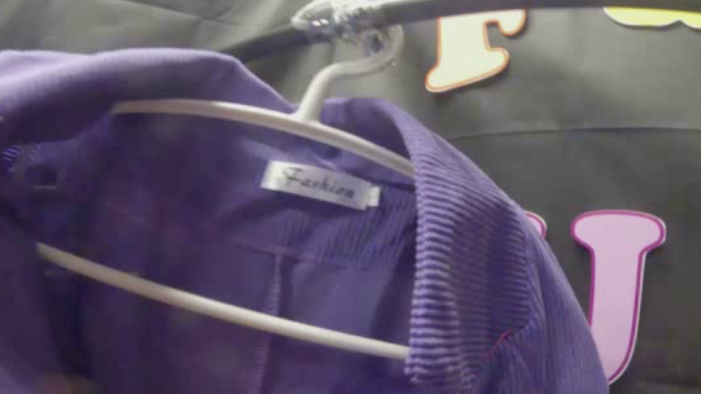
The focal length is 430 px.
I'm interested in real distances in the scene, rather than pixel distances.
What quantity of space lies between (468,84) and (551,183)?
258 millimetres

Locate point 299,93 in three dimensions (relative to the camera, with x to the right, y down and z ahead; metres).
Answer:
(-0.107, -0.235, 0.805)

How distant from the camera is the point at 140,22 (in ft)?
2.055

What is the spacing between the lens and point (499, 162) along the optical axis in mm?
595

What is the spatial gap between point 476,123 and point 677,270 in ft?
1.307

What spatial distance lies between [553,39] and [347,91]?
0.435m

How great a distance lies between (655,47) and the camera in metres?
0.455

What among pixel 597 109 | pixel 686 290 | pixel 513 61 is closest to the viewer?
pixel 686 290

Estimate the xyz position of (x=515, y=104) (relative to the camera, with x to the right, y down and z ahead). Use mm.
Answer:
(248, -174, 599)

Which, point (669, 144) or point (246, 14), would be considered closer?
point (669, 144)

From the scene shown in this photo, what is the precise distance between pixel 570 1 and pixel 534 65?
0.495m

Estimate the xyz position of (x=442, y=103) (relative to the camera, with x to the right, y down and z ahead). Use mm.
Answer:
(154, -192, 701)

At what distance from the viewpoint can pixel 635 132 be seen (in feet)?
1.484

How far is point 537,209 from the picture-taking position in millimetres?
537

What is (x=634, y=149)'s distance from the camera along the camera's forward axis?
1.478 ft

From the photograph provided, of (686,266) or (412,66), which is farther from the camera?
(412,66)

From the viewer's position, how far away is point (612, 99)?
48.8 cm

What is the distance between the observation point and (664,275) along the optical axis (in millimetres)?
390

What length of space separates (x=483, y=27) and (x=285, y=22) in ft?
1.350

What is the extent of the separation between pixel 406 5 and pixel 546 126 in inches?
17.51

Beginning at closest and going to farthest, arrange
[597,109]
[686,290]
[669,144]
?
[686,290] → [669,144] → [597,109]

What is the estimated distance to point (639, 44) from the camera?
1.551 feet

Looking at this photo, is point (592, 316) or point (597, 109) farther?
point (597, 109)
